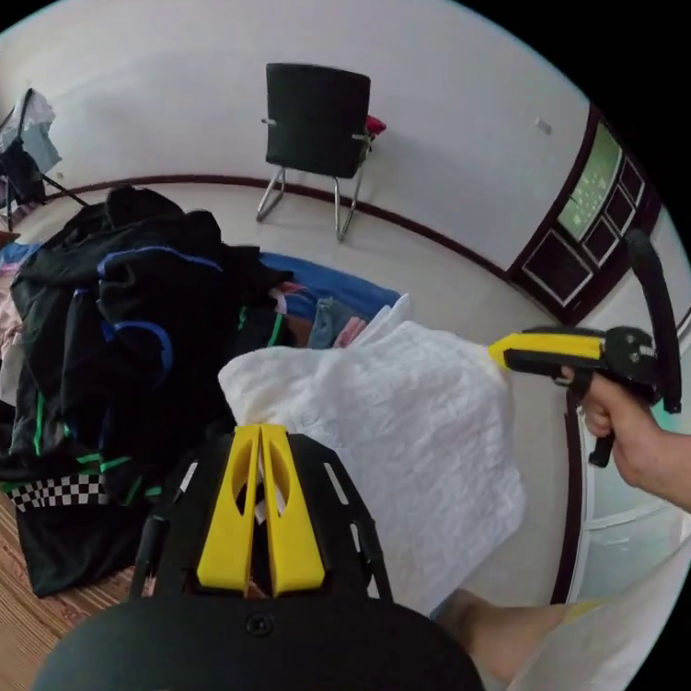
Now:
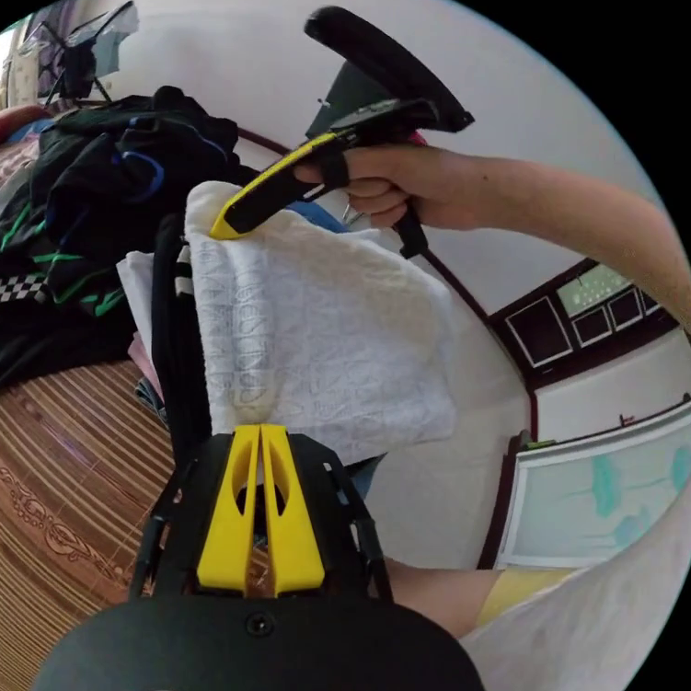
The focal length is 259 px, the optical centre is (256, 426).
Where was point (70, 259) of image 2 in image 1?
[119, 464]
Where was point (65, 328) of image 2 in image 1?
[141, 520]
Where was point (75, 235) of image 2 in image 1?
[110, 436]
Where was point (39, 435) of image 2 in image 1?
hidden
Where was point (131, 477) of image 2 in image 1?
hidden
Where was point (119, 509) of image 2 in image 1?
hidden
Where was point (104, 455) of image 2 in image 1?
hidden
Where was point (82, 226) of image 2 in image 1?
[113, 426]
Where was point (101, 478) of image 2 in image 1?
hidden
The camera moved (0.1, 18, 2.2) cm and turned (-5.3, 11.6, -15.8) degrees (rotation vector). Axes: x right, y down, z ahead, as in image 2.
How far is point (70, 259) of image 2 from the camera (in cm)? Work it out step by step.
Match in image 1: (119, 464)
Lens distortion: too large to triangulate
Estimated depth ≈ 24.3 cm
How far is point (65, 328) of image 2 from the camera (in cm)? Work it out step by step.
Match in image 1: (141, 520)
Lens distortion: too large to triangulate
Estimated depth ≈ 28.2 cm
